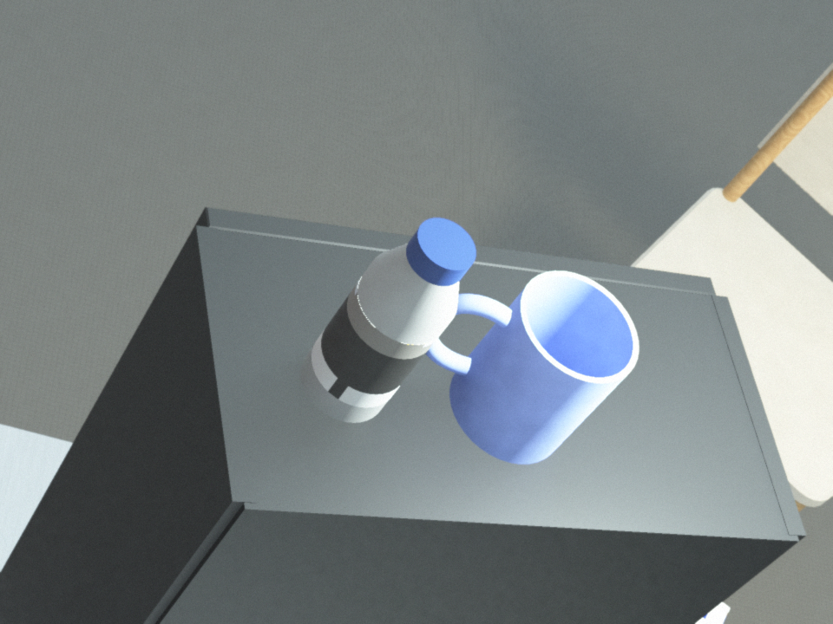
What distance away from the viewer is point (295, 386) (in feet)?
2.868

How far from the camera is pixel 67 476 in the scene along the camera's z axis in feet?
3.521

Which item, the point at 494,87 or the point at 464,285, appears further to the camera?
the point at 494,87

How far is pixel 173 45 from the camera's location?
3.100 metres

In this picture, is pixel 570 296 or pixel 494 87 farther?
pixel 494 87

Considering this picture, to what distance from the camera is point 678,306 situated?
1.035 meters

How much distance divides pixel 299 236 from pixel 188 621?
21.3 centimetres

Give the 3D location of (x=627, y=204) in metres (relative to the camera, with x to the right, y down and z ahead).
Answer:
(0.414, -0.210, 3.395)

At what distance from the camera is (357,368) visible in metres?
0.842

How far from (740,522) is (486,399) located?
6.85 inches

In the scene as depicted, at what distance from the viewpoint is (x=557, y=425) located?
2.892 feet

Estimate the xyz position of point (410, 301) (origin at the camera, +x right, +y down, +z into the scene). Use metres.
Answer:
(-0.003, -0.005, 0.807)

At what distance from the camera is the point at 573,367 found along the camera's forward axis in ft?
3.036

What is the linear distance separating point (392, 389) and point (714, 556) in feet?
0.745

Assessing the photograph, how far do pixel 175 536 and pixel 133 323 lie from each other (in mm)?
1857

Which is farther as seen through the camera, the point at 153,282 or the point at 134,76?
the point at 134,76

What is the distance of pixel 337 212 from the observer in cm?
304.0
